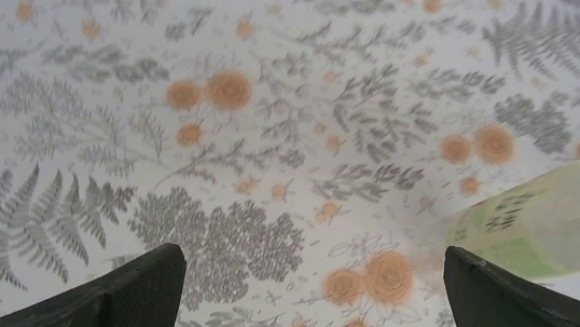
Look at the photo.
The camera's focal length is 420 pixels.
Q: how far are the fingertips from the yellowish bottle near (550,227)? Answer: Estimated at 13.0 cm.
